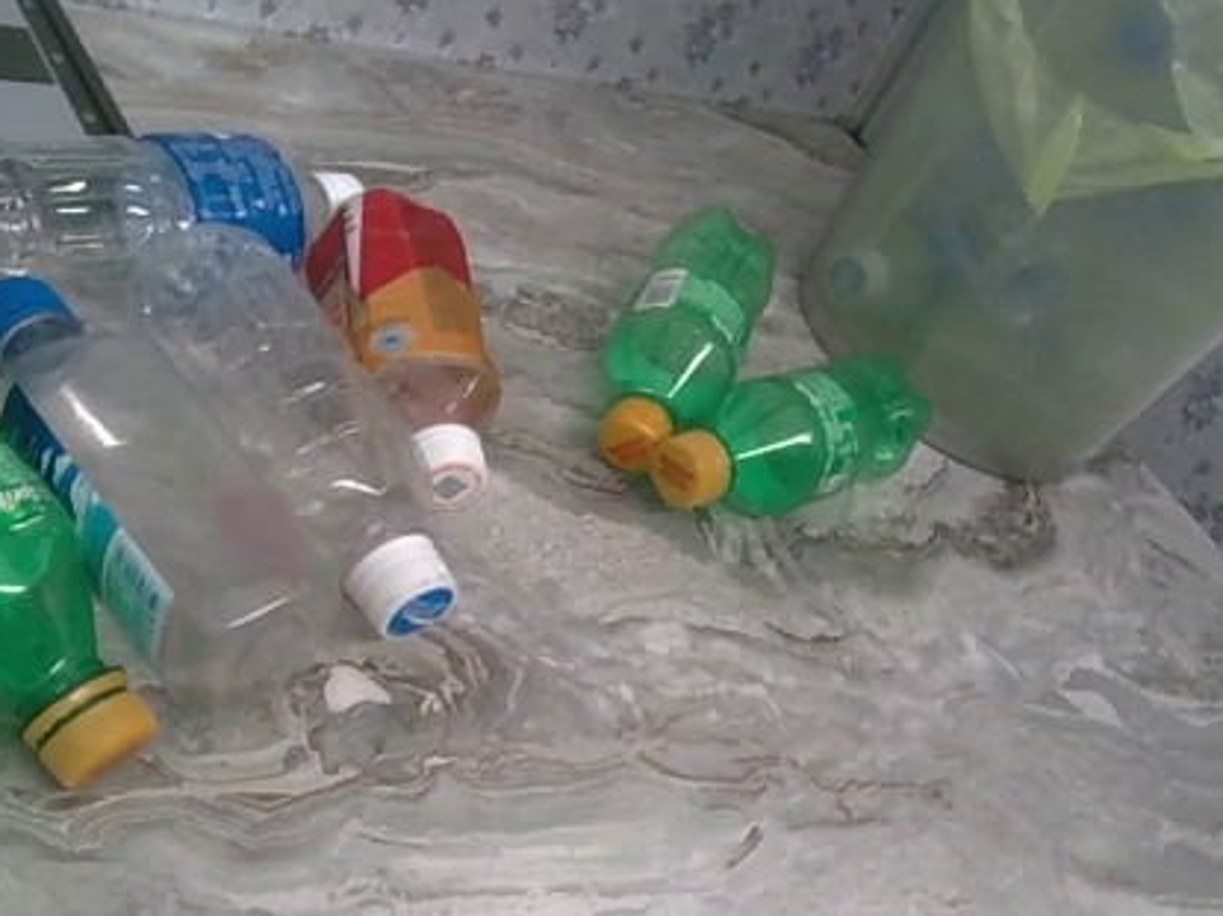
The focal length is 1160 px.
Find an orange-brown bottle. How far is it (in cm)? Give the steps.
Location: (384, 269)
Edges: (351, 198), (481, 429)
Size in pixels = sqrt((481 - 351)**2 + (429 - 198)**2) = 265 px
True size ~ 10.7 cm
Depth = focal length * true size / size in pixels = 1160 * 10.7 / 265 = 46.8 cm
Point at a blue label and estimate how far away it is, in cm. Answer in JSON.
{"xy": [137, 596], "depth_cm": 32.3}
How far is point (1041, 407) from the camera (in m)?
0.618
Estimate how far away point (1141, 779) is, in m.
0.535
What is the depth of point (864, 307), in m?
0.634
